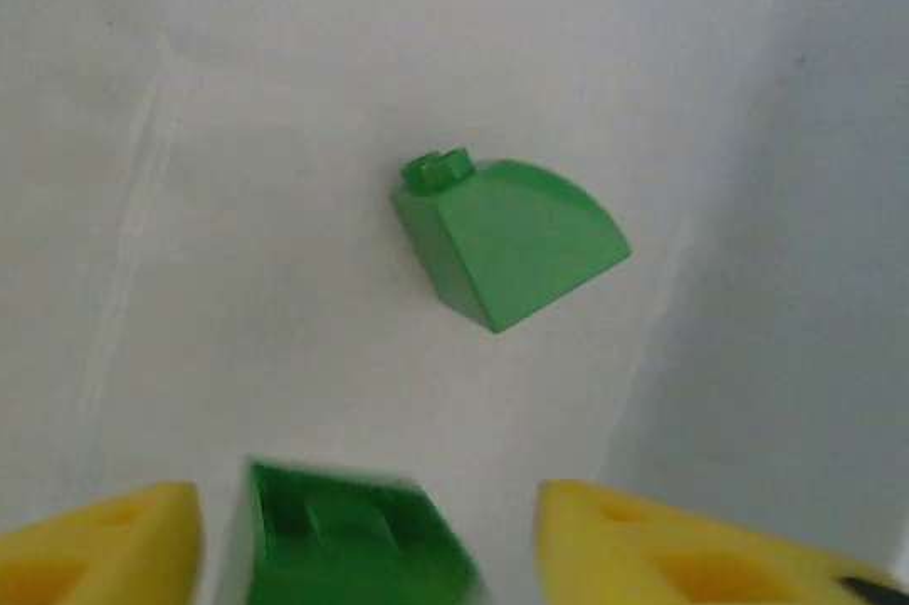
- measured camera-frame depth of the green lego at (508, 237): 4.8 in
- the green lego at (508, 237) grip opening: 1.4 in
